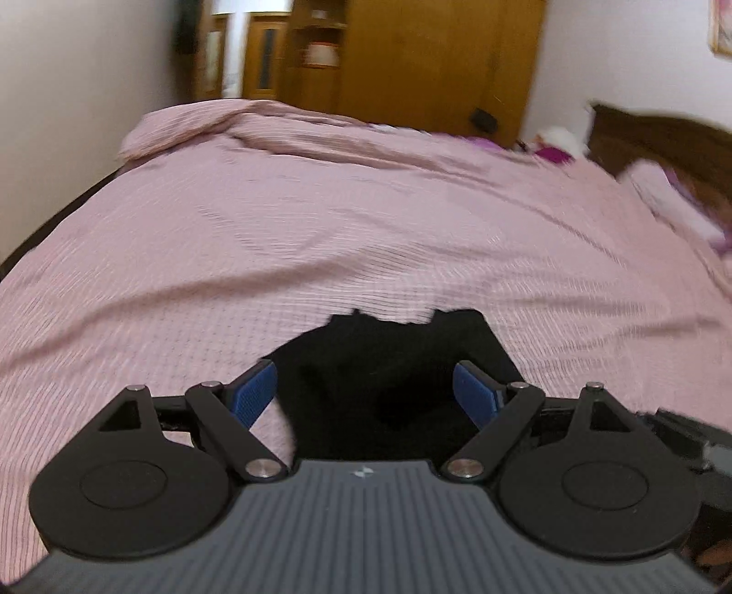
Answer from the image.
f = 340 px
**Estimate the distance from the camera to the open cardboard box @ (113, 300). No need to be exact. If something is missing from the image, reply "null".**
null

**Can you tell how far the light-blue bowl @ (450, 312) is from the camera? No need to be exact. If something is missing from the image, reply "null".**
null

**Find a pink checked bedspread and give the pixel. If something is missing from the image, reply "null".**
(320, 238)

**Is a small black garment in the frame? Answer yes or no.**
Yes

